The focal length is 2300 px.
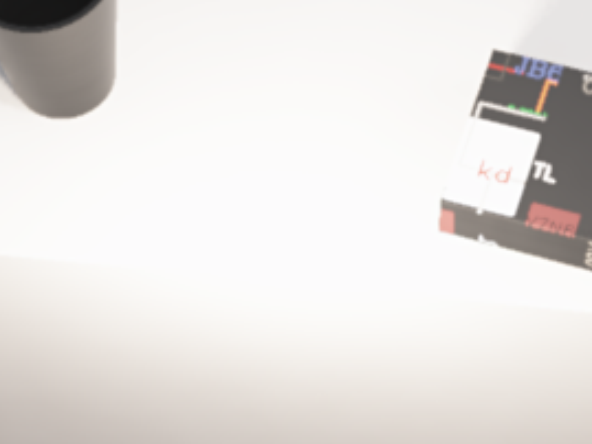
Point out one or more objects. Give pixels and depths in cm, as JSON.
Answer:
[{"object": "box", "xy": [546, 161], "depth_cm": 101.8}]

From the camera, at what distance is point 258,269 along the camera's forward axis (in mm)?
1032

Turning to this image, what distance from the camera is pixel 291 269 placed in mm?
1032

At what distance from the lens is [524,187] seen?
3.321 feet

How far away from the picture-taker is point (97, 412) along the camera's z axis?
3.924 ft

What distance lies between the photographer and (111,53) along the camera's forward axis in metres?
1.046
